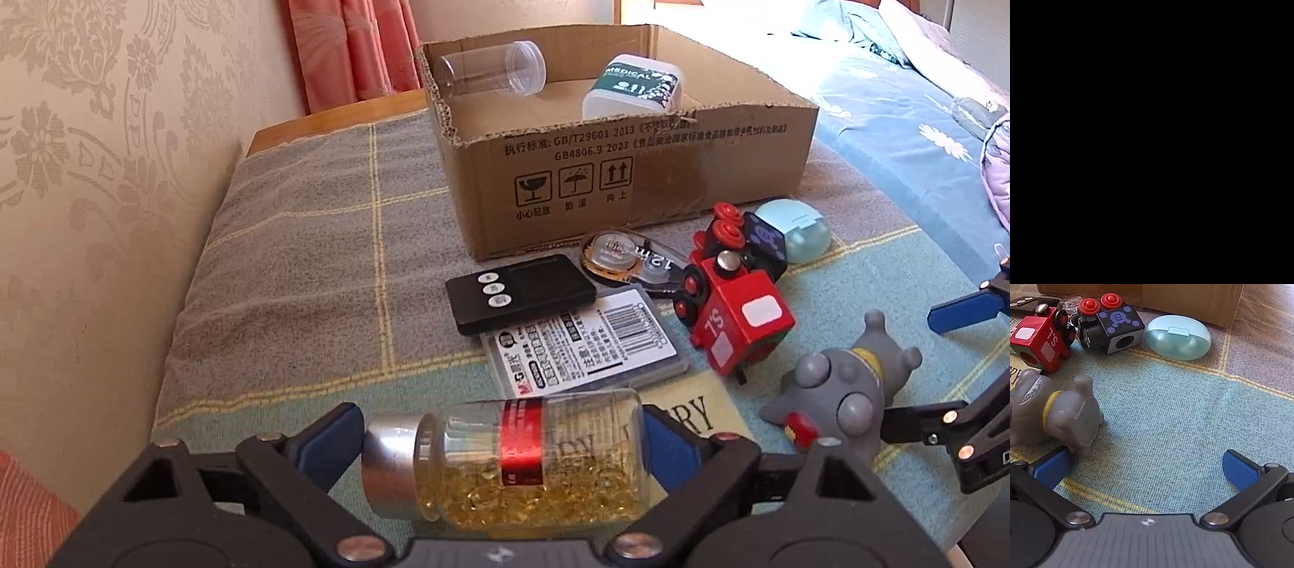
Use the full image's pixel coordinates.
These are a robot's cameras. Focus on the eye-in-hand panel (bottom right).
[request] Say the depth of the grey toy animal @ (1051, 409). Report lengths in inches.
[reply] That's 5.1 inches.
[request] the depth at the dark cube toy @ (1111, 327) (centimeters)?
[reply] Roughly 18.4 centimeters.
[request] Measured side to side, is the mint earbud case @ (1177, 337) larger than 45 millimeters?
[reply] Yes
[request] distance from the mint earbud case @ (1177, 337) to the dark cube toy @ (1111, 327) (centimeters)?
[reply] Close to 5.6 centimeters.
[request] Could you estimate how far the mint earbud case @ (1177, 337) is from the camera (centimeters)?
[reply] Roughly 19.2 centimeters.
